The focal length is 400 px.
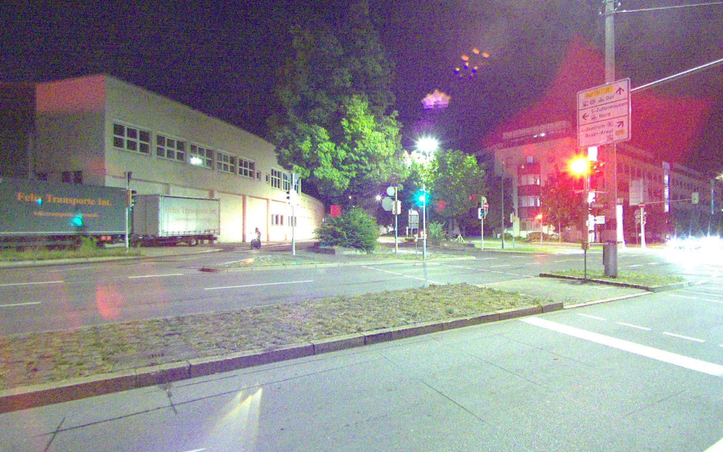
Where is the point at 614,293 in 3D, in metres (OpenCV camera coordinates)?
(5.76, 1.48, 9.13)

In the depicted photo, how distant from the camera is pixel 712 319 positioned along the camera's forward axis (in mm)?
6726

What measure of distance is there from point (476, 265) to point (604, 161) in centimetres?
7220

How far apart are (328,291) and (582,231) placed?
230ft

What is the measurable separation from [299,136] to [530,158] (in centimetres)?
5512

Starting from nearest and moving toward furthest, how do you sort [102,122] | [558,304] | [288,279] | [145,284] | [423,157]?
[558,304] < [145,284] < [288,279] < [102,122] < [423,157]

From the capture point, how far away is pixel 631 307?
24.9 feet

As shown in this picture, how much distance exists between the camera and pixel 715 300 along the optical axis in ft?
28.2

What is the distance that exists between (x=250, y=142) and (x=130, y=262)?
31331 millimetres

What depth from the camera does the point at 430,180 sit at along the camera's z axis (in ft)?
136

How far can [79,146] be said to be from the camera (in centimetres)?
2817

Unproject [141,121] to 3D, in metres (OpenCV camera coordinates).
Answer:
(-16.75, -7.66, 30.46)

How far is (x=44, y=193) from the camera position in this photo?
2153cm

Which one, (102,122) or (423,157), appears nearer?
(102,122)

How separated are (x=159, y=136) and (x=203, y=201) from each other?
27.8ft

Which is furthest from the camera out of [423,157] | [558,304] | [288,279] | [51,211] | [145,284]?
[423,157]

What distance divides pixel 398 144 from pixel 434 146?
47.3ft

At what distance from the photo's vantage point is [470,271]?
13.8m

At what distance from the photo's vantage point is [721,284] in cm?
1117

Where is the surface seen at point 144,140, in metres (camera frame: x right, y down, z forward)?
(-16.76, -6.36, 30.91)

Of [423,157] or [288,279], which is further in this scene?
[423,157]

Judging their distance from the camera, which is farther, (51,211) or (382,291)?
(51,211)

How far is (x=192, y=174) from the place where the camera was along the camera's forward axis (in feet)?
116
